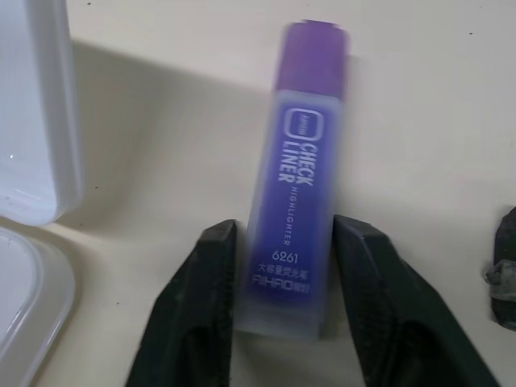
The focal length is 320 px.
the purple marker near x=294, y=243 distance to camera	86mm
the purple marker near x=294, y=243 - width	22mm
